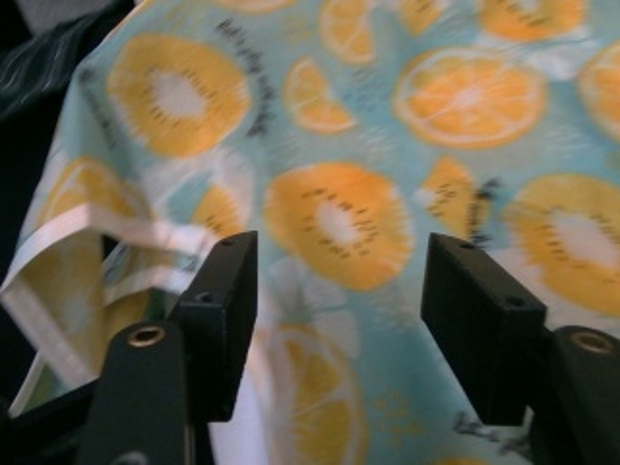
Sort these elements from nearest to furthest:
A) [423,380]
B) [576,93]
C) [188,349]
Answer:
1. [188,349]
2. [423,380]
3. [576,93]

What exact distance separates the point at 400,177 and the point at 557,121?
55mm

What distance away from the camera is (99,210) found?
125 mm

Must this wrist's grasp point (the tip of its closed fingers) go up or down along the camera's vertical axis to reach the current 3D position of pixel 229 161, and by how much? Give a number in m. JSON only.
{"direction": "up", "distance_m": 0.031}

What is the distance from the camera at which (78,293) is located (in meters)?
0.124

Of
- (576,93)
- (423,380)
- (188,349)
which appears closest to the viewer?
(188,349)

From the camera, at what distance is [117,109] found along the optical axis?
14.9cm

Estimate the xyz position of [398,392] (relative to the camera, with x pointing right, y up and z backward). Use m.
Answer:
(0.023, -0.042, -0.111)

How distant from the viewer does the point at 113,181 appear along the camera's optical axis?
0.136 m

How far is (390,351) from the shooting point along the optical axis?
116mm

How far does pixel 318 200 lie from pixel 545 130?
0.077 m

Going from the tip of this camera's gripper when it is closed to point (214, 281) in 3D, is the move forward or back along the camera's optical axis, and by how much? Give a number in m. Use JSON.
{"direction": "back", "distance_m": 0.037}

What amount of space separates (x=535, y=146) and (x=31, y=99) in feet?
0.886

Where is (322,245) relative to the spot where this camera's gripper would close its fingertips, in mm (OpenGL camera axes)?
(-2, 3, -19)

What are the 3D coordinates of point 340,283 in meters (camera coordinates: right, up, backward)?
(0.009, -0.015, -0.126)

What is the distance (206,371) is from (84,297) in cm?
7.5

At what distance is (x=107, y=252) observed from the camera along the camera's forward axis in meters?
0.136

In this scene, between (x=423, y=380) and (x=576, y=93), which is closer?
(x=423, y=380)

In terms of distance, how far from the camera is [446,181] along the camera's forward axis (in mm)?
135

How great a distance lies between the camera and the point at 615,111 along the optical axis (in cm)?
13.8

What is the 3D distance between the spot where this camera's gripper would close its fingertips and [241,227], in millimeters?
35

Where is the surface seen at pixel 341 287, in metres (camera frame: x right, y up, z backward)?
(0.009, -0.016, -0.126)

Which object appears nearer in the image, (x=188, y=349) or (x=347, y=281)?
(x=188, y=349)

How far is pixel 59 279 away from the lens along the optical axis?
12.1cm

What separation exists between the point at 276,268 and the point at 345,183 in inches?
1.44

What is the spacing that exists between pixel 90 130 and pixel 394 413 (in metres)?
0.128
